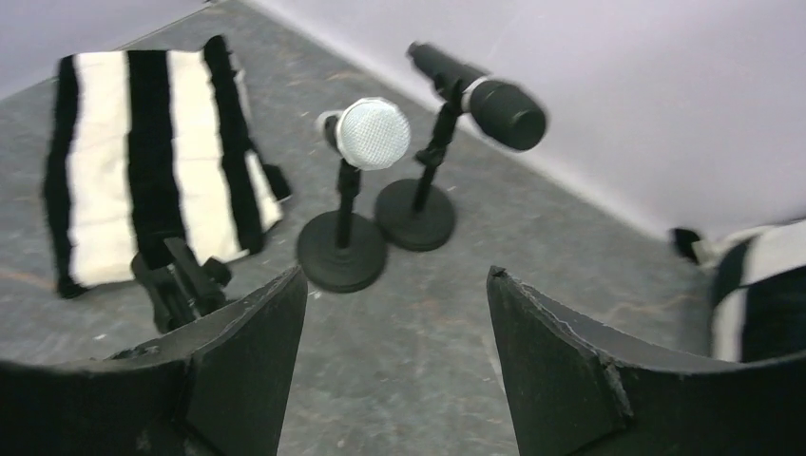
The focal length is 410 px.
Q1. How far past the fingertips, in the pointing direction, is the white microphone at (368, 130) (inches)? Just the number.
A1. 6

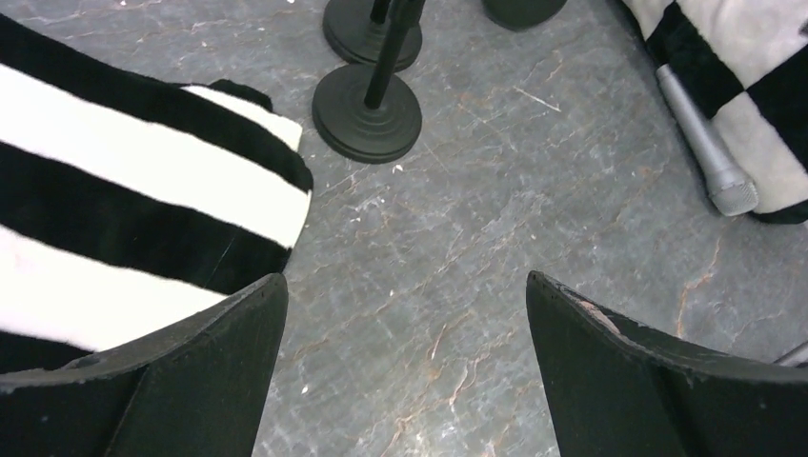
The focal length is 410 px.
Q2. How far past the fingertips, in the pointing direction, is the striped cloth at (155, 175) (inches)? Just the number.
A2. 6

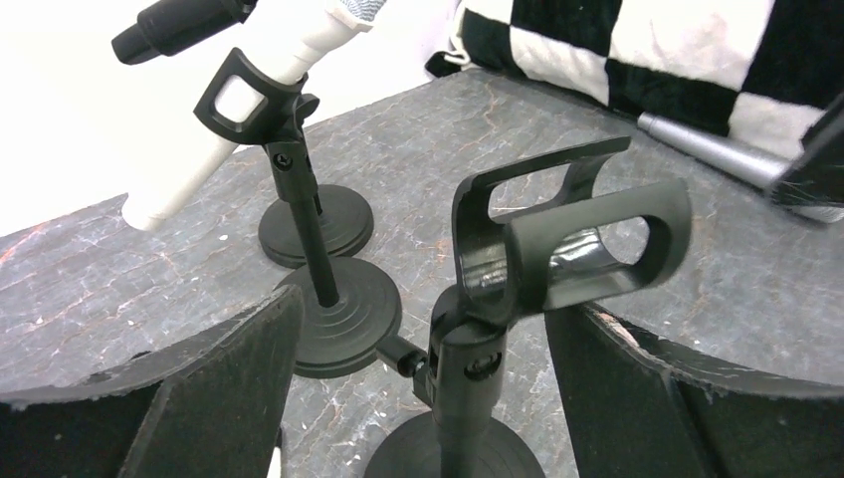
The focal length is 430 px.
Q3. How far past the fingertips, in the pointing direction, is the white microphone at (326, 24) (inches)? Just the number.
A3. 4

